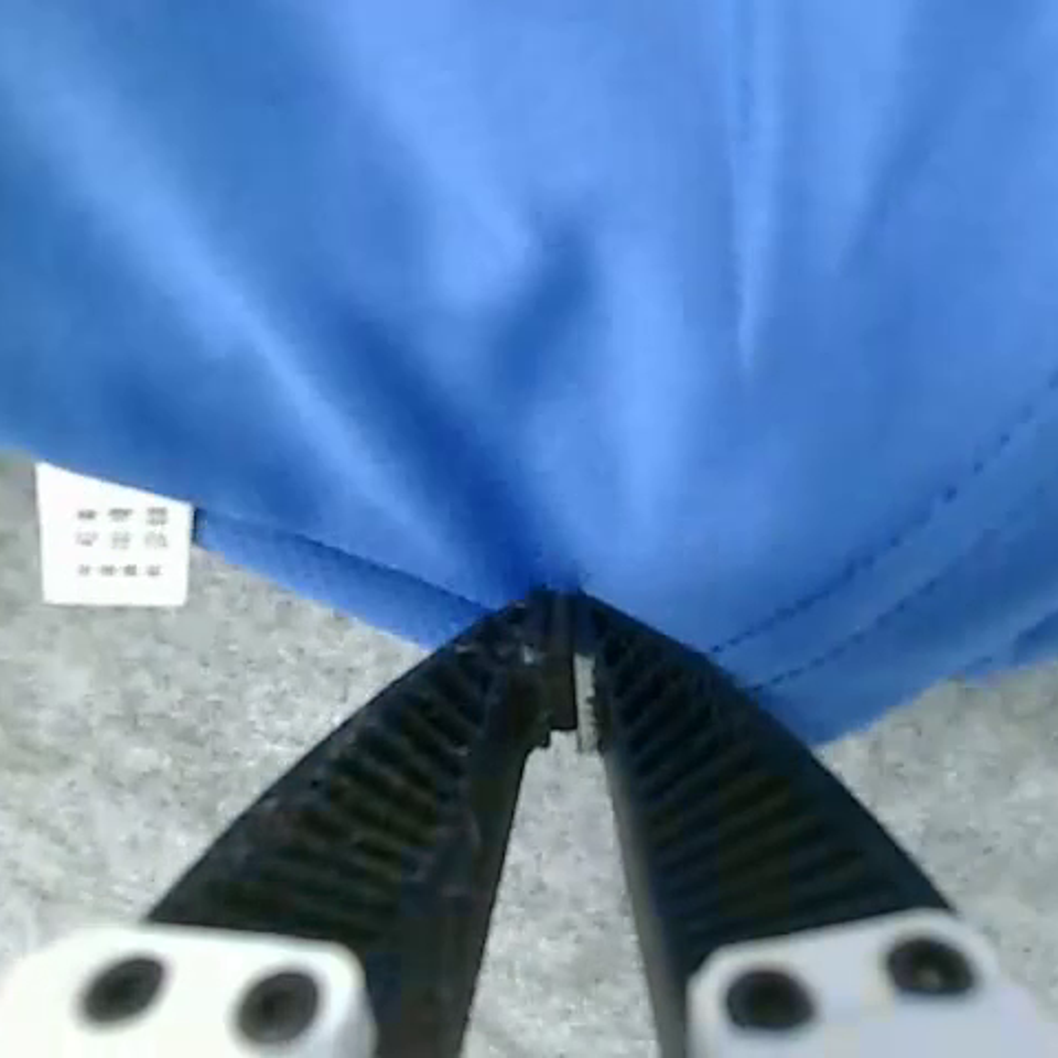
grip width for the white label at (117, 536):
21 millimetres
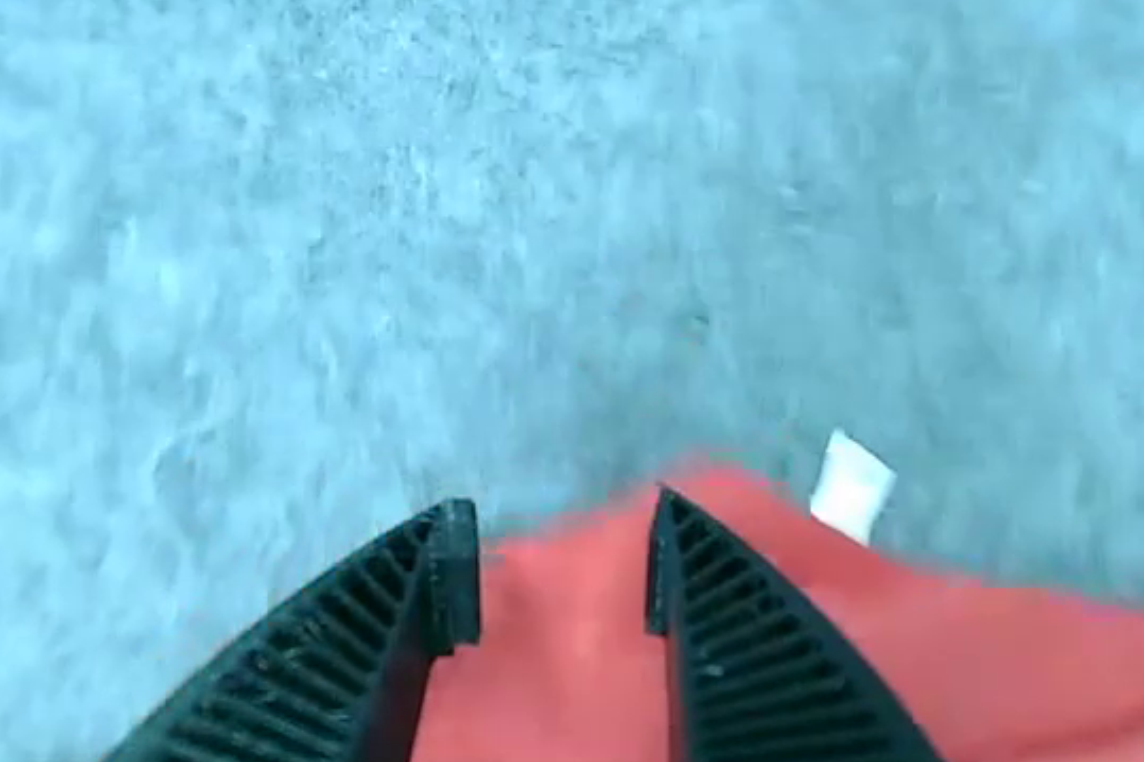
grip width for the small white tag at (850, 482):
13 millimetres
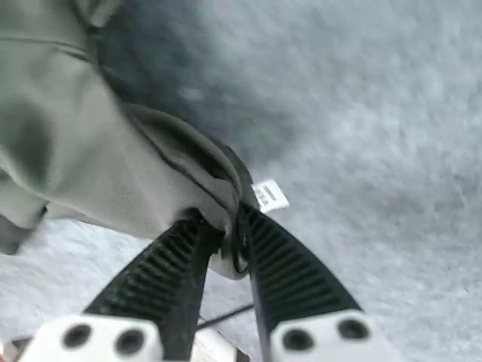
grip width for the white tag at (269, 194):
15 millimetres
